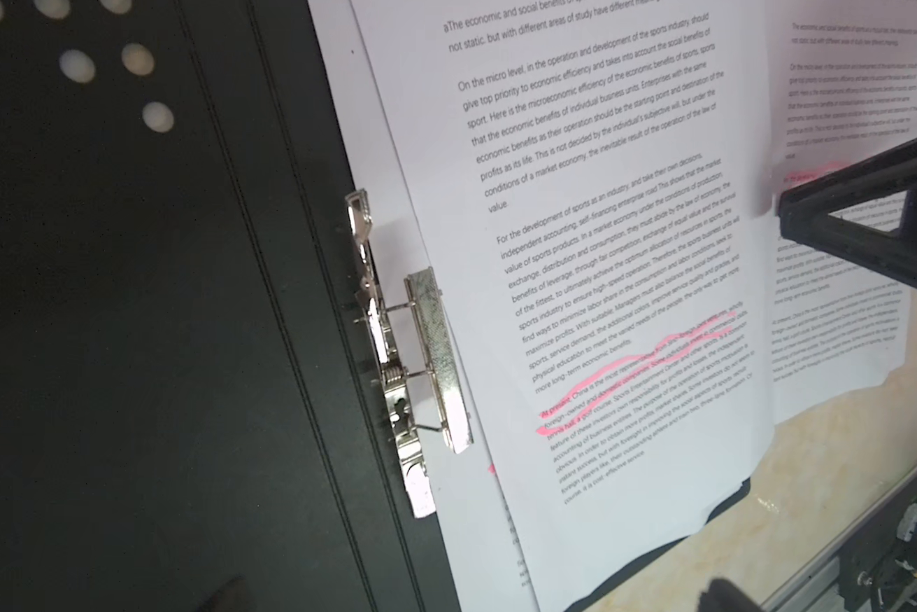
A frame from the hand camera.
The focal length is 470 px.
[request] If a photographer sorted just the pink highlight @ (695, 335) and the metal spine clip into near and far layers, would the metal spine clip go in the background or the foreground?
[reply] the foreground
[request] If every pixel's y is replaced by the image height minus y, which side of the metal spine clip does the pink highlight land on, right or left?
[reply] right
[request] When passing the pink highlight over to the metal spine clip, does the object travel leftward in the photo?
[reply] yes
